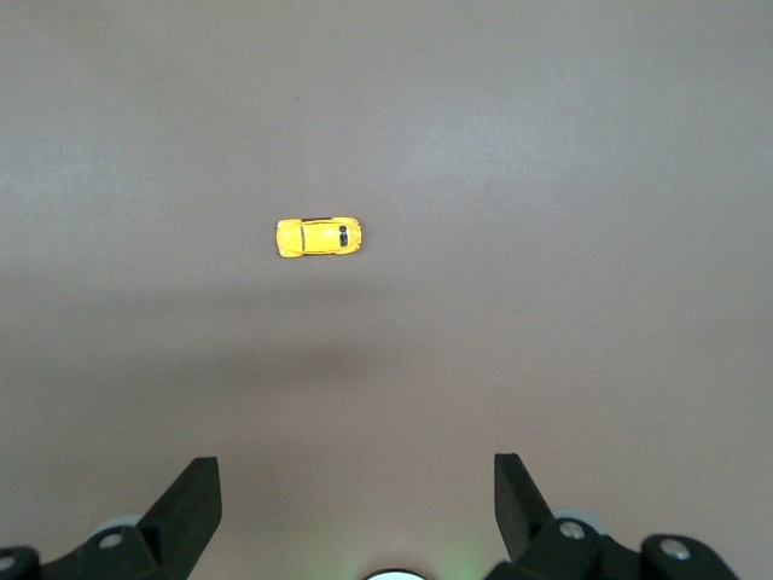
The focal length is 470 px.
Which horizontal and vertical shift centers the end effector on the yellow beetle car seen at [315, 236]? Answer in a sentence.
For a straight-on approach to the yellow beetle car seen at [315, 236], shift the end effector 74 mm to the left and 80 mm up.
Would the gripper still be short of the yellow beetle car seen at [315, 236] after advancing 1000 mm in the direction it points? (Y/N)
N
